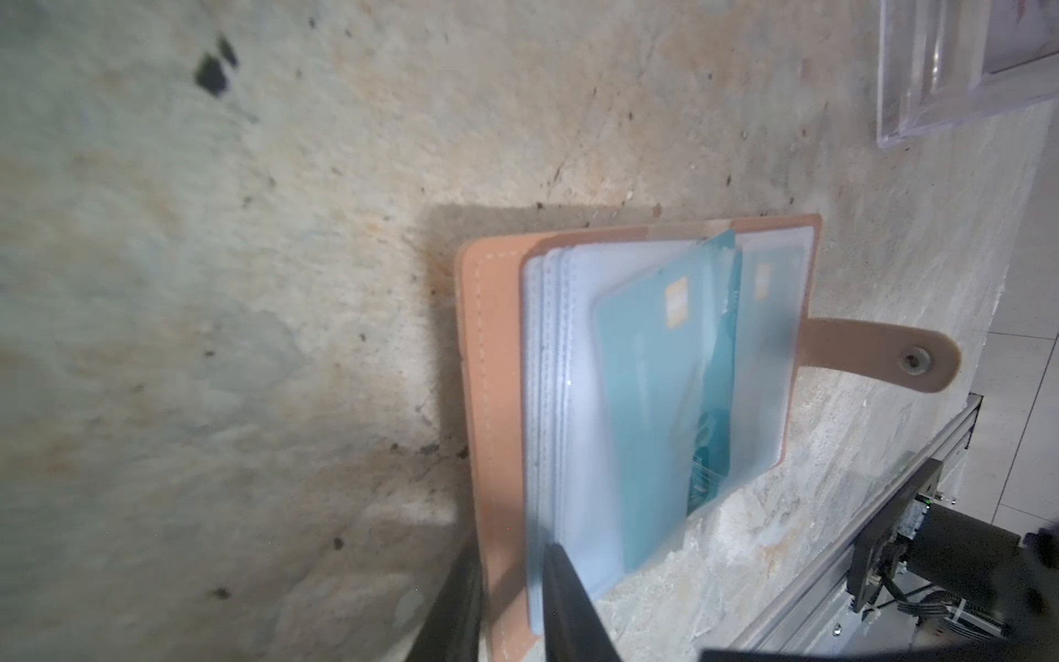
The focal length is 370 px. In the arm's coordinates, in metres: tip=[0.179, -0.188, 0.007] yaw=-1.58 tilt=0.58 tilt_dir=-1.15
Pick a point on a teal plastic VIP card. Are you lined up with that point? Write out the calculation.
Teal plastic VIP card: pixel (658, 373)
Spot straight below the gripper: (507, 565)
Offset right in the image ≈ 0.053 m
Offset up in the image ≈ 0.039 m
Image right, in the arm's axes = (cos(yaw), sin(yaw)) = (cos(-1.58), sin(-1.58)) = (-0.009, -1.000)
Image up, in the arm's axes = (-sin(yaw), cos(yaw)) = (1.000, -0.009)
Move = offset right × image right + offset up × image up = 0.053 × (-0.009, -1.000) + 0.039 × (1.000, -0.009) = (0.039, -0.053) m
Goal = tip + move = (0.179, -0.188) + (0.039, -0.053) = (0.218, -0.241) m
Distance to move = √(0.039² + (-0.053)²) = 0.066 m
Lined up (within 0.02 m)? 0.066 ≥ 0.02, so no
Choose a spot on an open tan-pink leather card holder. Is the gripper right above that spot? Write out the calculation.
Open tan-pink leather card holder: pixel (493, 355)
Spot straight below the gripper: (507, 565)
Offset right in the image ≈ -0.003 m
Offset up in the image ≈ 0.052 m
Image right, in the arm's axes = (cos(yaw), sin(yaw)) = (cos(-1.58), sin(-1.58)) = (-0.009, -1.000)
Image up, in the arm's axes = (-sin(yaw), cos(yaw)) = (1.000, -0.009)
Move = offset right × image right + offset up × image up = -0.003 × (-0.009, -1.000) + 0.052 × (1.000, -0.009) = (0.052, 0.003) m
Goal = tip + move = (0.179, -0.188) + (0.052, 0.003) = (0.231, -0.185) m
Distance to move = √(0.052² + 0.003²) = 0.052 m
Lined up (within 0.02 m)? 0.052 ≥ 0.02, so no
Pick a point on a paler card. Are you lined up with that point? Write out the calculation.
Paler card: pixel (765, 298)
Spot straight below the gripper: (507, 565)
Offset right in the image ≈ 0.114 m
Offset up in the image ≈ 0.057 m
Image right, in the arm's axes = (cos(yaw), sin(yaw)) = (cos(-1.58), sin(-1.58)) = (-0.009, -1.000)
Image up, in the arm's axes = (-sin(yaw), cos(yaw)) = (1.000, -0.009)
Move = offset right × image right + offset up × image up = 0.114 × (-0.009, -1.000) + 0.057 × (1.000, -0.009) = (0.056, -0.115) m
Goal = tip + move = (0.179, -0.188) + (0.056, -0.115) = (0.235, -0.303) m
Distance to move = √(0.056² + (-0.115)²) = 0.128 m
Lined up (within 0.02 m)? 0.128 ≥ 0.02, so no
